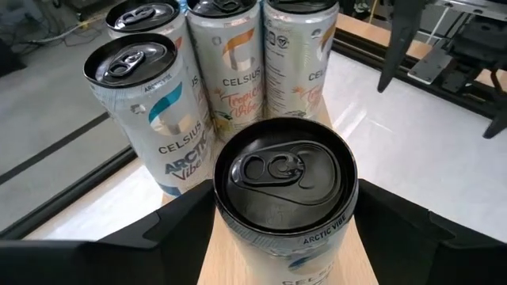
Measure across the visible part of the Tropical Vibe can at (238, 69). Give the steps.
Real span ≈ 5.5 cm
Opposite edges: (201, 72), (263, 68)
Span in the image = √((263 − 201)² + (72 − 68)²) = 62 px
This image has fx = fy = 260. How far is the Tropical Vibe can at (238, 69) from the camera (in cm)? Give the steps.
Distance = focal length × real span / span in the image = 260 × 5.5 / 62 = 23.1 cm
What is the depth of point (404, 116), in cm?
51.6
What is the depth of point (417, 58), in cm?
60.2
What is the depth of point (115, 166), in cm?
46.8
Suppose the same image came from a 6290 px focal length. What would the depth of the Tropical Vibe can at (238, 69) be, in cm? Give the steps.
Distance = focal length × real span / span in the image = 6290 × 5.5 / 62 = 558.0 cm
